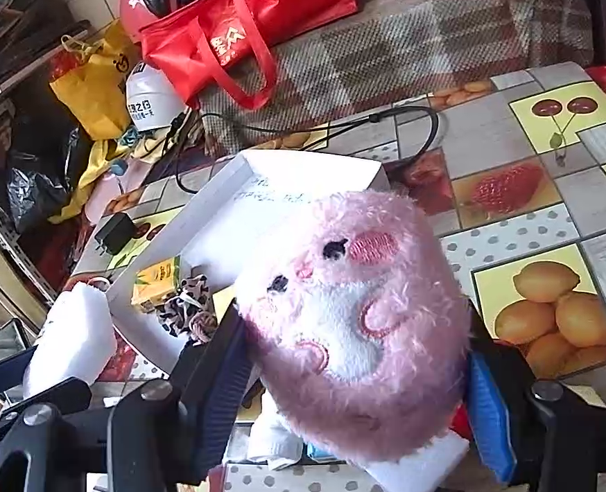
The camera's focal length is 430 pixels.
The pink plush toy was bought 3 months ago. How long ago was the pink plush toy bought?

3 months ago

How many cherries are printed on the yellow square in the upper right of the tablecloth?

There are two cherries printed on that square.

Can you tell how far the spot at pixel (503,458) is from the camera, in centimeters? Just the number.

6.4

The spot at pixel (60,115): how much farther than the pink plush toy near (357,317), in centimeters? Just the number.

101.3

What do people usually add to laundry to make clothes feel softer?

Fabric softener

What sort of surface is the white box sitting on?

A fruit-patterned tablecloth

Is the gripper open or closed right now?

Closed around a plush toy

